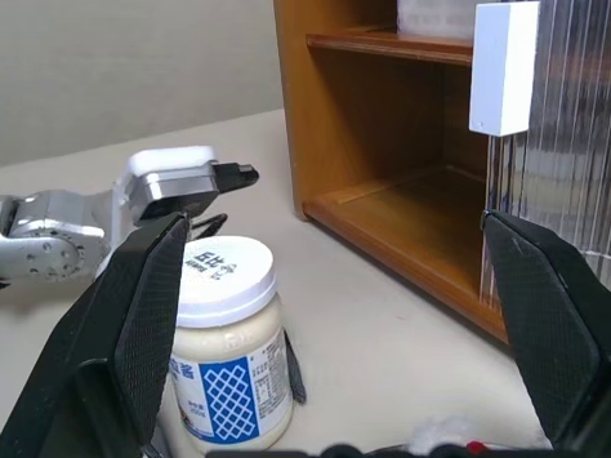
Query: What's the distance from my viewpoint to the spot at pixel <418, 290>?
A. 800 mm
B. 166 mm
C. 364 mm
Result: C.
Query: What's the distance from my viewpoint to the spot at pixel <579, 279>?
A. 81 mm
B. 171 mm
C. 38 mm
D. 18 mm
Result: A.
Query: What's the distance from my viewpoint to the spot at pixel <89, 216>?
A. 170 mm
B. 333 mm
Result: B.
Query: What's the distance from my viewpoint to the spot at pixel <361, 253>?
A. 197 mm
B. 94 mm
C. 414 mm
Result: C.
